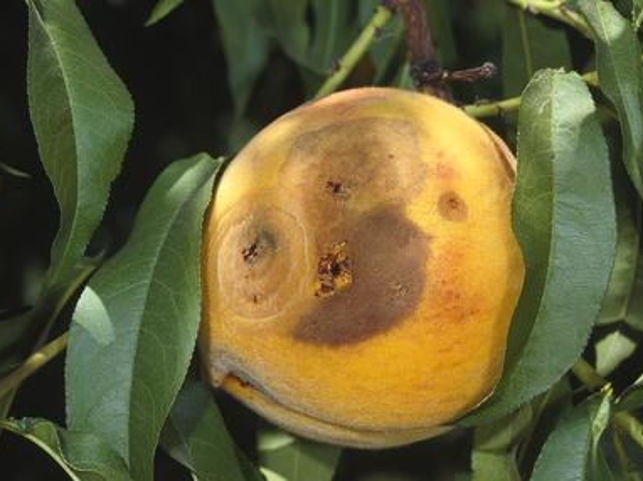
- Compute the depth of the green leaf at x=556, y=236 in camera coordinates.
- 18.0 inches.
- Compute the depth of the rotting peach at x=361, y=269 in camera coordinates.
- 18.8 inches.
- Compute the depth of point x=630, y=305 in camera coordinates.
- 22.8 inches.
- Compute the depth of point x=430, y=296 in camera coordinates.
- 18.7 inches.
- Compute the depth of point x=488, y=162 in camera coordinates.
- 19.4 inches.
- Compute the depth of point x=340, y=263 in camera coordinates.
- 18.9 inches.
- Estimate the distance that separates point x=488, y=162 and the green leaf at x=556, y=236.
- 1.6 inches.
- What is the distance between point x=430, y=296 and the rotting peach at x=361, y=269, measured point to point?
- 0.6 inches.
